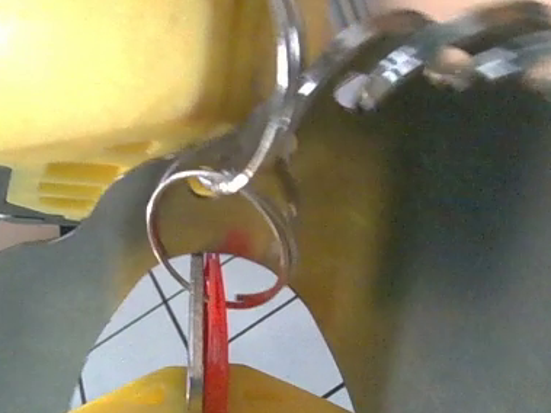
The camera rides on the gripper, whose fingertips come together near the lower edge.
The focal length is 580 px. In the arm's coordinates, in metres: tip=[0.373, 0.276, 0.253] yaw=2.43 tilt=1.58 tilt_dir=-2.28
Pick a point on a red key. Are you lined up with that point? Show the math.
Red key: at (212, 329)
Going straight down, the gripper lands at: (205, 401)
Error right in the picture ~ 0.011 m
Error up in the picture ~ -0.013 m, after correcting for the viewing angle (in raw pixels, the point is above the landing spot)
Picture right, in the arm's axes = (cos(yaw), sin(yaw)) = (cos(2.43), sin(2.43)) = (-0.757, 0.653)
Picture up, in the arm's axes = (-sin(yaw), cos(yaw)) = (-0.653, -0.757)
Move = error right * picture right + error up * picture up = 0.011 * (-0.757, 0.653) + (-0.013) * (-0.653, -0.757) = (0.000, 0.017) m
Goal = tip + move = (0.373, 0.276) + (0.000, 0.017) = (0.373, 0.293) m
Distance to move = sqrt(0.000**2 + 0.017**2) = 0.017 m
Lined up (within 0.02 m)? 0.017 < 0.02, so yes
